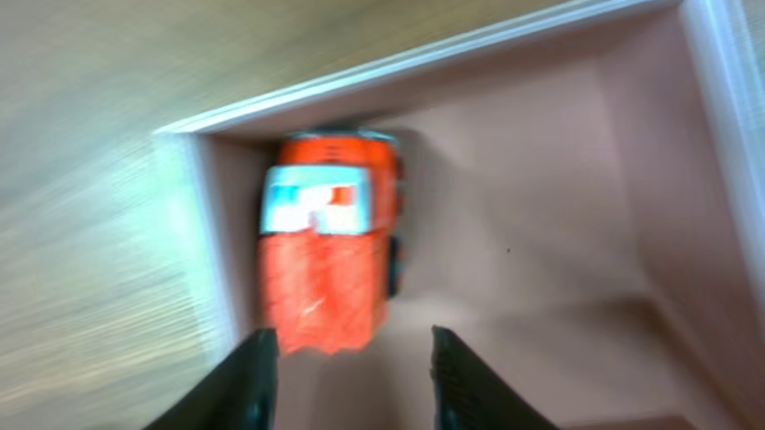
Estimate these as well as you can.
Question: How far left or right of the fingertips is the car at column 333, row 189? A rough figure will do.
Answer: Left: 0.01 metres.

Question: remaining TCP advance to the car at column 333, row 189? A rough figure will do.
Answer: ~0.09 metres.

